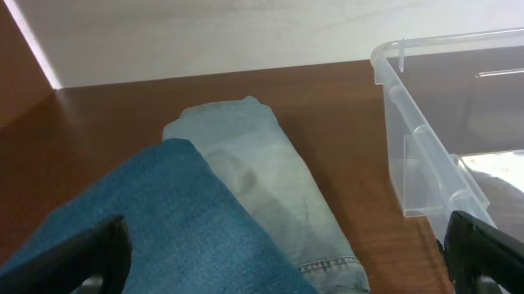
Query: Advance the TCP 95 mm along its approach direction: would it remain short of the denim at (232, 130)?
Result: Yes
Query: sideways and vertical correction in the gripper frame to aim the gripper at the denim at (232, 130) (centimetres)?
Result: The gripper should go 6.1 cm to the left and 9.6 cm down.
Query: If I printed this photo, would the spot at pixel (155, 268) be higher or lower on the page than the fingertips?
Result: The spot at pixel (155, 268) is lower in the photo.
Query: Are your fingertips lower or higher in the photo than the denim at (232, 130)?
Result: The fingertips are lower in the photo.
